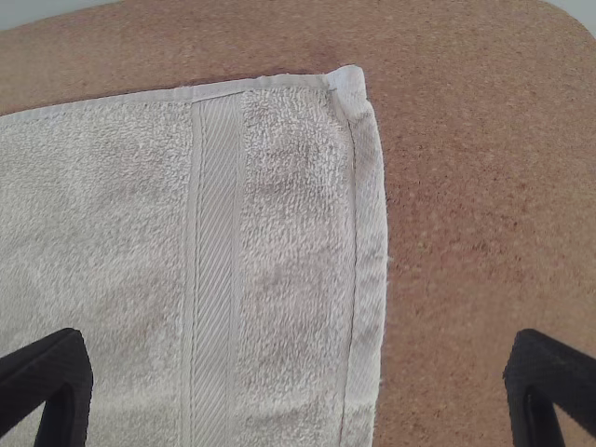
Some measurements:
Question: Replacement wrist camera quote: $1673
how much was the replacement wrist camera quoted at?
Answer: The replacement wrist camera was quoted at $1673.

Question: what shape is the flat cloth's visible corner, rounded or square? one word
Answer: Square

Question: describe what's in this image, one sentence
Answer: A light-coloured terry towel lies flat on a brown speckled surface, with dark gripper fingers poking in at the lower left and right edges.

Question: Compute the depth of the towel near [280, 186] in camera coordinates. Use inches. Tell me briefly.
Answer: About 9 in.

